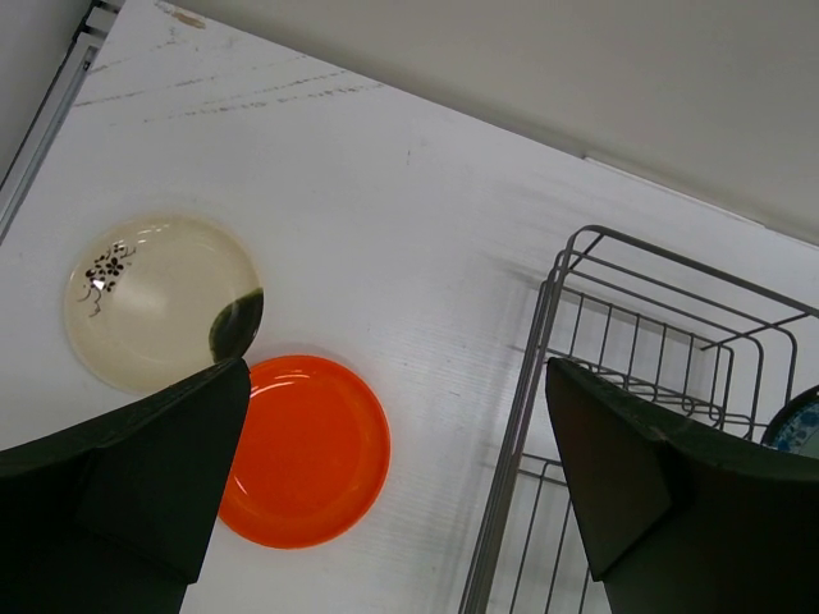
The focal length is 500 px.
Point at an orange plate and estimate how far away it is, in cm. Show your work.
Position in the image: (311, 461)
Edge pixels: (290, 548), (332, 362)
Size in pixels = sqrt((332 - 290)^2 + (548 - 362)^2) = 191 px
Actual size: about 15.0 cm
Distance = focal length * actual size / size in pixels = 500 * 15.0 / 191 = 39.3 cm
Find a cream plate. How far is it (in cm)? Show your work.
Position in the image: (163, 301)
Edge pixels: (69, 337), (250, 260)
Size in pixels = sqrt((250 - 69)^2 + (337 - 260)^2) = 197 px
Actual size: about 15.3 cm
Distance = focal length * actual size / size in pixels = 500 * 15.3 / 197 = 38.8 cm
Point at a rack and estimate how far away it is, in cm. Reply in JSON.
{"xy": [698, 339], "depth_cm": 50.8}
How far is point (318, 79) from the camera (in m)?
0.482
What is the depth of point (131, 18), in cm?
45.7
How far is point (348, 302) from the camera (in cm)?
44.7
